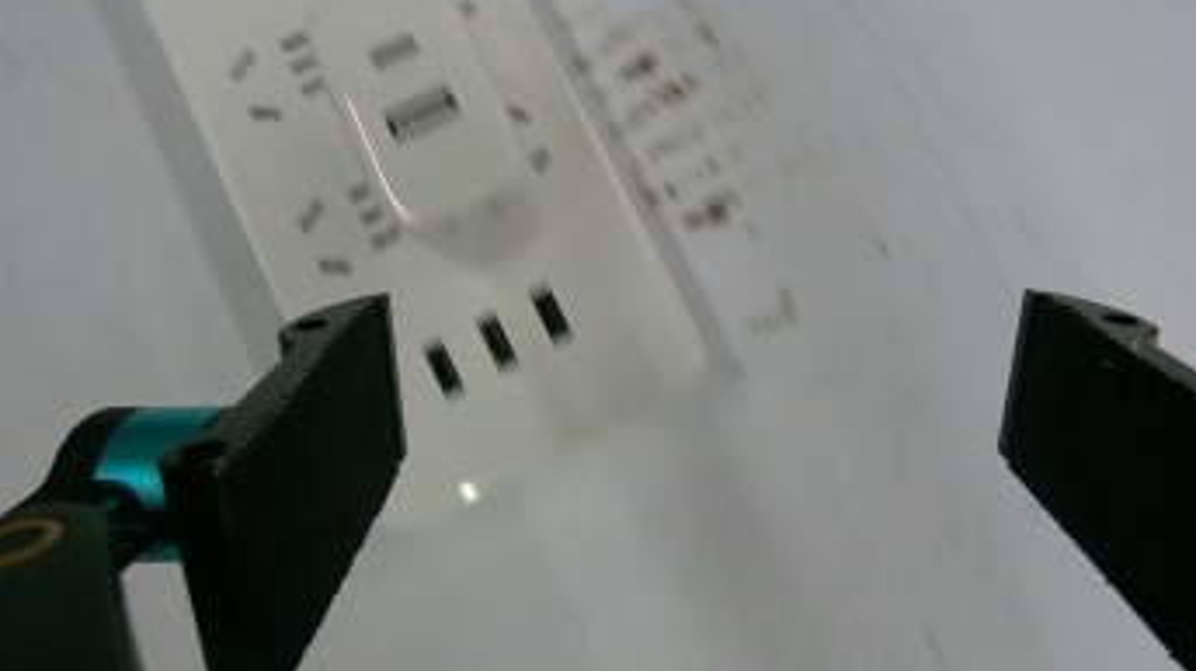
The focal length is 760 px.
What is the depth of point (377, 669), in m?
0.197
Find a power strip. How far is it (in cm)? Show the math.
Position in the image: (398, 133)
Edge pixels: (236, 209), (551, 45)
Size in pixels = √((551 - 236)² + (209 - 45)²) = 355 px
True size ≈ 8.5 cm
Depth = focal length × true size / size in pixels = 760 × 8.5 / 355 = 18.2 cm
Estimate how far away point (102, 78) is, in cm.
21.5
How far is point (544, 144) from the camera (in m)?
0.180
